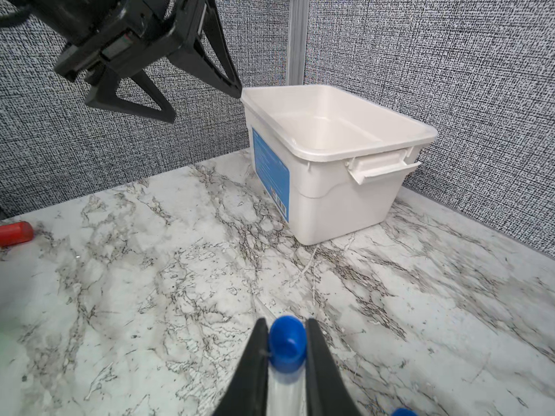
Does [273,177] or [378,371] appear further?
[273,177]

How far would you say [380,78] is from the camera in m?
0.550

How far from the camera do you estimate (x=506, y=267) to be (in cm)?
36.3

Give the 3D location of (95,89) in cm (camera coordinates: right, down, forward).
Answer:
(-16.4, -10.1, 21.5)

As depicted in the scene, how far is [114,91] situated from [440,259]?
483mm

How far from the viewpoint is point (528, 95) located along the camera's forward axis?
37.1 cm

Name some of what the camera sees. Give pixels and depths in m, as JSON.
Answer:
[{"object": "tube", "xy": [288, 347], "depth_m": 0.086}]

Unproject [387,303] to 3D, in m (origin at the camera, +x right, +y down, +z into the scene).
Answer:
(0.151, 0.121, 0.314)

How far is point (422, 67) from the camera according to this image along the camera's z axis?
0.475m

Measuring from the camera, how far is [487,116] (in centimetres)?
42.2

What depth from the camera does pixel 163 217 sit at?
44.1 centimetres

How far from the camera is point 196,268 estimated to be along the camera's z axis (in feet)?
1.161

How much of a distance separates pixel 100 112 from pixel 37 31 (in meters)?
0.138

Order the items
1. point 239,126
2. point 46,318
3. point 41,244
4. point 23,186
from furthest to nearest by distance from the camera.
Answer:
point 239,126
point 23,186
point 41,244
point 46,318

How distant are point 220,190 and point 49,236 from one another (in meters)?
0.282

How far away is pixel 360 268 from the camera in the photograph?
1.173 ft

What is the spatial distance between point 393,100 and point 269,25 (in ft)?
1.274

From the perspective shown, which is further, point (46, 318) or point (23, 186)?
point (23, 186)
